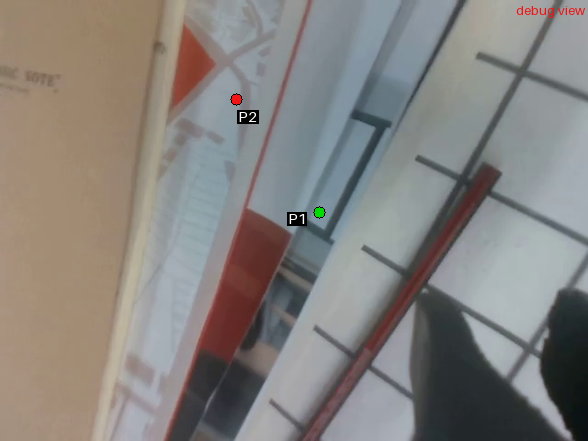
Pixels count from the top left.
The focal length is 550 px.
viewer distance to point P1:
18.7 cm
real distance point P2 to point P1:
4.7 cm
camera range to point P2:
18.6 cm
